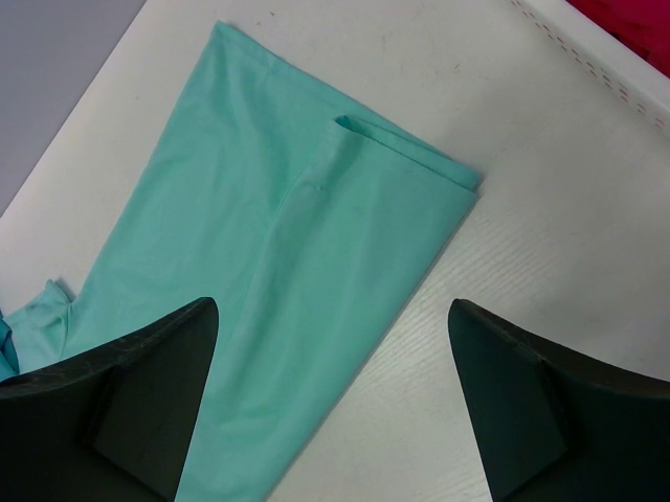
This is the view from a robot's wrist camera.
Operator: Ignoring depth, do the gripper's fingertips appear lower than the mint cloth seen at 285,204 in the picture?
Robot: yes
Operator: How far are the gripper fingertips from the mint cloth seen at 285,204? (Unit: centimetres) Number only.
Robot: 20.4
